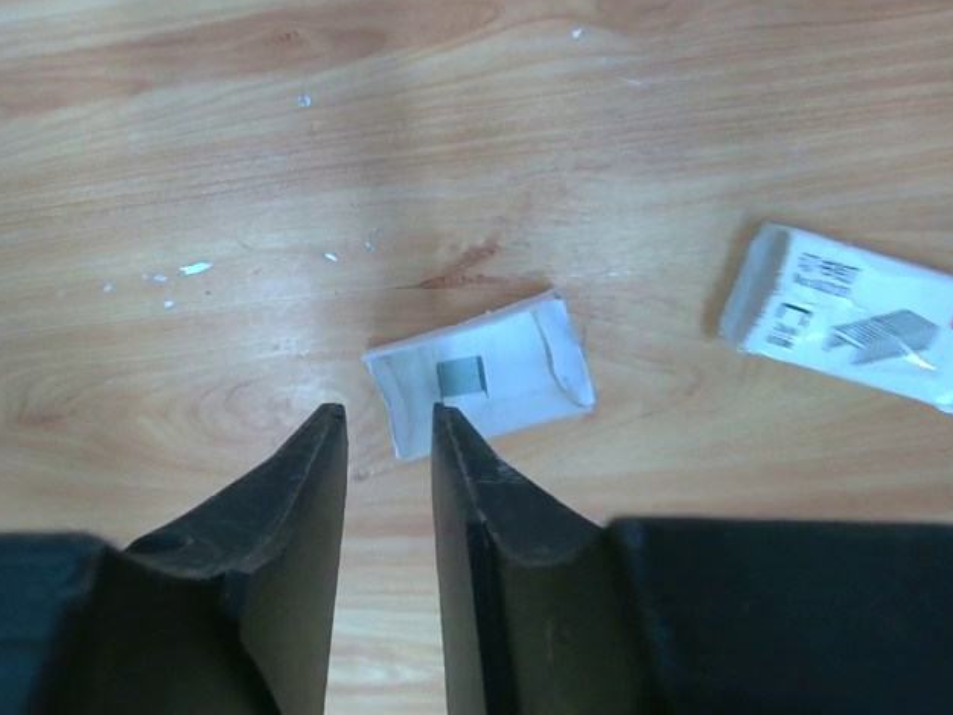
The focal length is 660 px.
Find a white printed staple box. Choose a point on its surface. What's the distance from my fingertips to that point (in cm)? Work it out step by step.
Where the fingertips would meet: at (363, 425), depth ~ 14.9 cm
White printed staple box: at (870, 315), depth ~ 15.0 cm
Ahead = object depth - fingertip depth = 15.0 - 14.9 = 0.1 cm
Right of the fingertips ~ 11.8 cm
Down from the fingertips ~ -2.5 cm
Total distance = sqrt(ahead**2 + right**2 + down**2) = sqrt(0.1**2 + 11.8**2 + (-2.5)**2) = 12.1 cm
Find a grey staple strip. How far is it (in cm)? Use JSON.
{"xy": [460, 378], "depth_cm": 17.5}
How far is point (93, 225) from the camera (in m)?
0.181
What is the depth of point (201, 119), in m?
0.170
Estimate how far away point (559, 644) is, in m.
0.048
